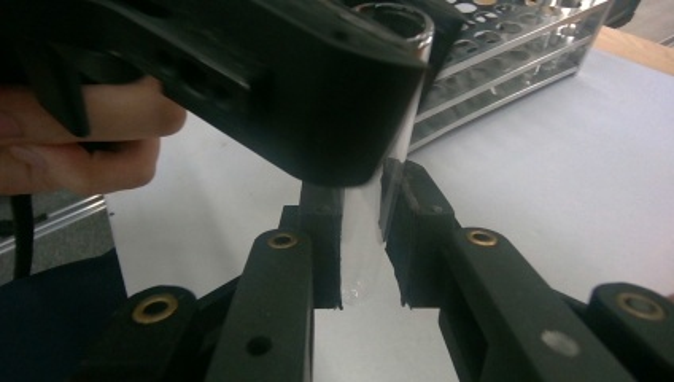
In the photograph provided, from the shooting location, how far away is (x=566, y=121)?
0.980 ft

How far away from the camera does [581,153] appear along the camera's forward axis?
10.74 inches

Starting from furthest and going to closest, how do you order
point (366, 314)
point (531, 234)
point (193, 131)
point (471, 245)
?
point (193, 131) → point (531, 234) → point (366, 314) → point (471, 245)

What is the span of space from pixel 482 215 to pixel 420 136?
7.7cm

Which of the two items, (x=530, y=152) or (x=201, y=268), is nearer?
(x=201, y=268)

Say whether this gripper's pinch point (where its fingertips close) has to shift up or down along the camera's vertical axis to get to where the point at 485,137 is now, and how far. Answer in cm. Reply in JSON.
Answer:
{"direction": "up", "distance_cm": 5.2}

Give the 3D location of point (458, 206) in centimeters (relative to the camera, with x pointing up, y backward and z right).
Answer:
(-1.1, -24.9, 8.8)

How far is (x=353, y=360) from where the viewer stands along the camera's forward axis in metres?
0.187

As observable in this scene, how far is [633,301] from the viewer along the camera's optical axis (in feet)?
0.199

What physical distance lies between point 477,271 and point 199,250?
0.215 meters

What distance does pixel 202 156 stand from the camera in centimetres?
30.3

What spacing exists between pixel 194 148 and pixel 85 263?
0.455 feet

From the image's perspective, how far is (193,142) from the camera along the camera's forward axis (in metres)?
0.316

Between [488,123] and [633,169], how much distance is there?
0.359 feet

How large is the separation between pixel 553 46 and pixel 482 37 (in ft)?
0.282

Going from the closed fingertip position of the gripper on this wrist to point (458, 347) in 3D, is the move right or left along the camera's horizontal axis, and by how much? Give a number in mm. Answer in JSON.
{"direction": "right", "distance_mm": 17}

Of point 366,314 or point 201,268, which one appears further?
point 201,268

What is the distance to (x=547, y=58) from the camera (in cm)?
29.4

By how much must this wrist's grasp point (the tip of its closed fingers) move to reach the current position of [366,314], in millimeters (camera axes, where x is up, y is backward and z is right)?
(-66, -90, 9)

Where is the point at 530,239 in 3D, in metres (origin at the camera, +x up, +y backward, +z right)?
(-0.032, -0.227, 0.128)

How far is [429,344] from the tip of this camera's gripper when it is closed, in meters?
0.117

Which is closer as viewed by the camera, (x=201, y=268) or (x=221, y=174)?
(x=201, y=268)

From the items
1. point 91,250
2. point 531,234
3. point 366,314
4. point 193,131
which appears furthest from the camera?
point 91,250

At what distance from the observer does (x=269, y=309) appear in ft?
0.181

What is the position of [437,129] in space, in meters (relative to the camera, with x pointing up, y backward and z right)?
(0.049, -0.279, 0.082)

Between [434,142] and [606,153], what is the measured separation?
0.435ft

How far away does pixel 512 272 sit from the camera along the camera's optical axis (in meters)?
0.063
